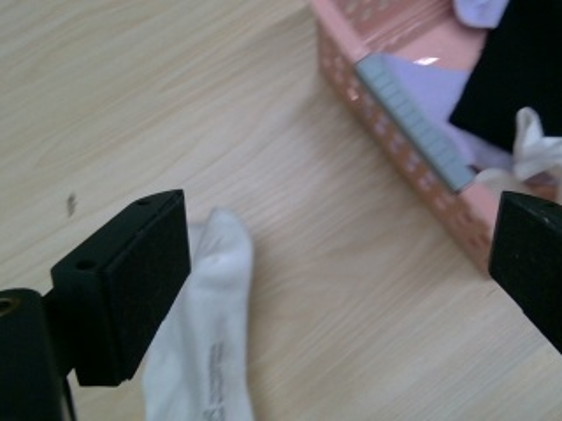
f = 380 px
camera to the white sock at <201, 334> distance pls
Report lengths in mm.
240 millimeters
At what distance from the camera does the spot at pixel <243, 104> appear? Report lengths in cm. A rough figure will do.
27 centimeters
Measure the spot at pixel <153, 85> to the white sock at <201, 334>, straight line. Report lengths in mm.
178 millimeters
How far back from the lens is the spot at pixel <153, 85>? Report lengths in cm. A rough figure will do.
28 centimeters
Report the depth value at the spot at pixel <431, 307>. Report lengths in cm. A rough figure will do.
23 centimeters
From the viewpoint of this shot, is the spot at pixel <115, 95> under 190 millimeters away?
no
